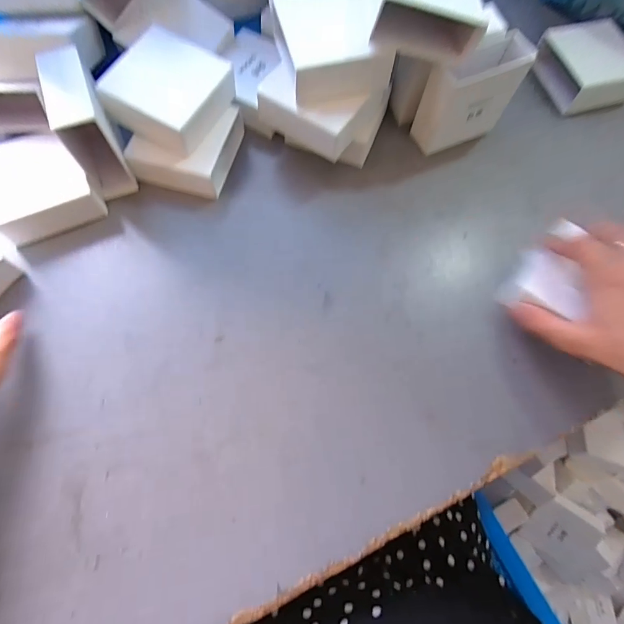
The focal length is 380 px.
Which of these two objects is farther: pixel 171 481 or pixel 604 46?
pixel 604 46

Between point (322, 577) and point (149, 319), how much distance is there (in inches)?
10.14

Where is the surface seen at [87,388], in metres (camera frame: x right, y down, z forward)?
(-0.193, 0.066, 0.328)

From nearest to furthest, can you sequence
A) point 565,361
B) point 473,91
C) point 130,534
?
1. point 130,534
2. point 565,361
3. point 473,91

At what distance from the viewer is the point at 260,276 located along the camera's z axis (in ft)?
1.204

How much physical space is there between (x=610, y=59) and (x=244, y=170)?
429 millimetres

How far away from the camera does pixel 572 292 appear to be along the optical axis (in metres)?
0.321

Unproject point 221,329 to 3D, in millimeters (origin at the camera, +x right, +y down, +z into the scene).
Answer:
(-83, 16, 347)

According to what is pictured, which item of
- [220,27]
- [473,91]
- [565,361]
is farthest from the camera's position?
[220,27]

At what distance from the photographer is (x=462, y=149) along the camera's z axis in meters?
0.435

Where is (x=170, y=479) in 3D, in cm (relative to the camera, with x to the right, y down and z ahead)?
(-11.4, 13.5, 30.7)

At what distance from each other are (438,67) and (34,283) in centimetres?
43.4

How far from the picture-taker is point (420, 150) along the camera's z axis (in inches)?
16.75

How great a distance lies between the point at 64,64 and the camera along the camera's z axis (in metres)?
0.331

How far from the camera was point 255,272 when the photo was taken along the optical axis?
36.8cm

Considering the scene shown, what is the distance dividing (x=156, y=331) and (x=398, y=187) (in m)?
0.291

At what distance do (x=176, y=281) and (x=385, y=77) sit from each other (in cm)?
27.1

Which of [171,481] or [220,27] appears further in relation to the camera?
[220,27]

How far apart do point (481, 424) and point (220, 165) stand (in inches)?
14.23

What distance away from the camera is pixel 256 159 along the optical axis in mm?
422

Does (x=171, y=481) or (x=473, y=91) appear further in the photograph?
(x=473, y=91)

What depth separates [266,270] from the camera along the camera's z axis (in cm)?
36.9

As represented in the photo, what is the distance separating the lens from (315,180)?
1.361 ft
